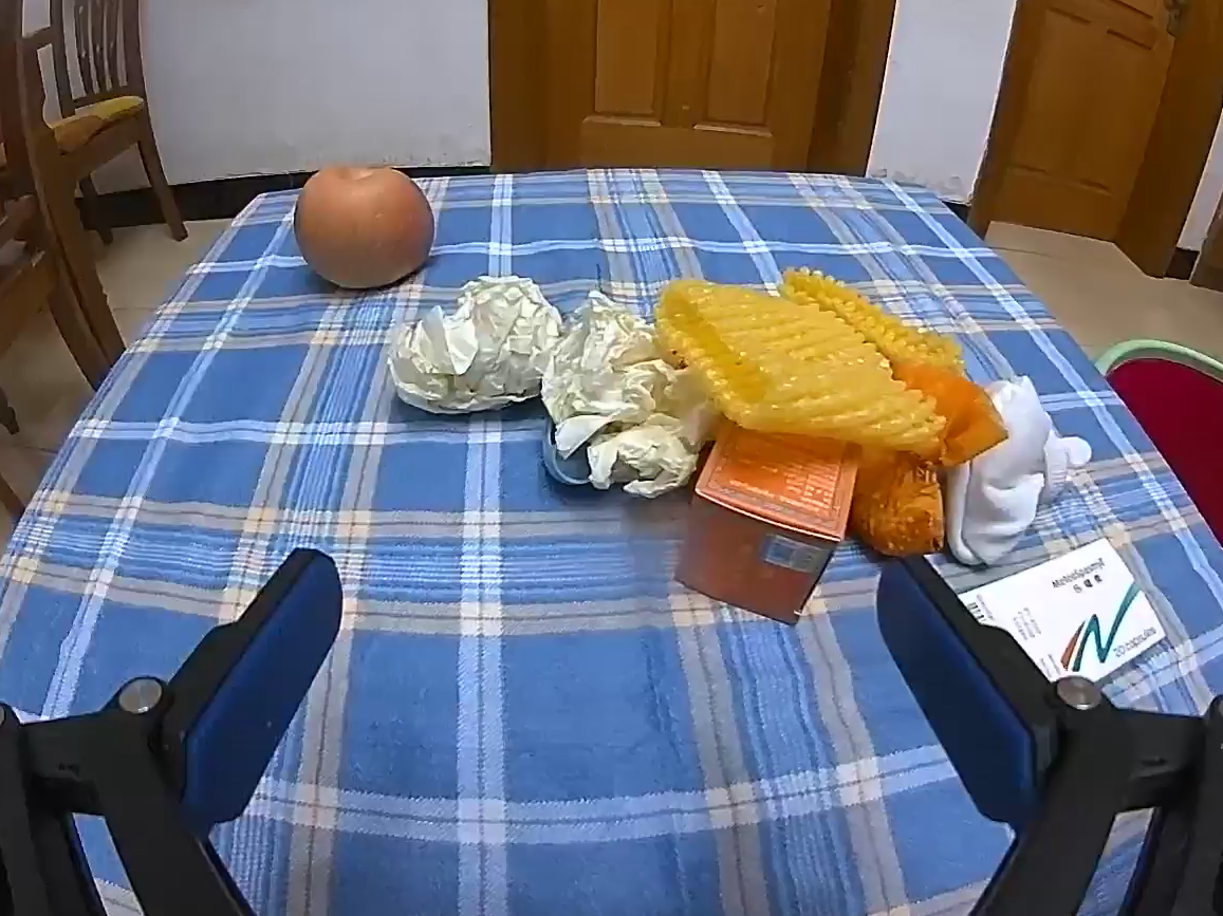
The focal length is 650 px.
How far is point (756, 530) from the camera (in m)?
0.174
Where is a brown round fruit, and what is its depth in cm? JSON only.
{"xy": [365, 222], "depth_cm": 30.4}
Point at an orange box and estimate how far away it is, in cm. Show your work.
Pixel: (770, 508)
Edge pixels: (692, 504), (842, 538)
Size in the image = sqrt((842 - 692)^2 + (538 - 504)^2) = 154 px
Physical size ≈ 4.3 cm
Distance = focal length * physical size / size in the image = 650 * 4.3 / 154 = 18.1 cm
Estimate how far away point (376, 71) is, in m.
1.425
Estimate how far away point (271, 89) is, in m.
1.428
